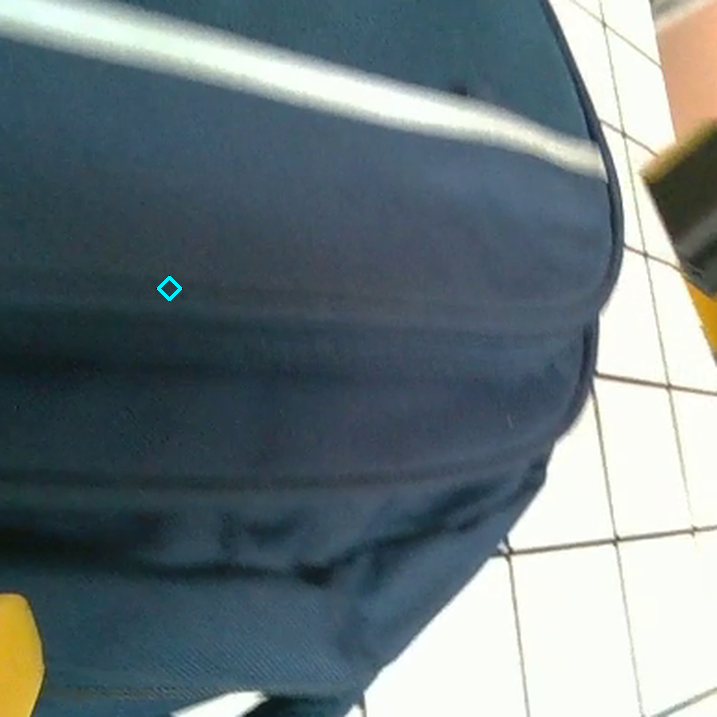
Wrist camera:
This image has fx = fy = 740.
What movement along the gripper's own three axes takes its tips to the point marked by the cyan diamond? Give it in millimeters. 42 to the left, 25 up and 60 forward
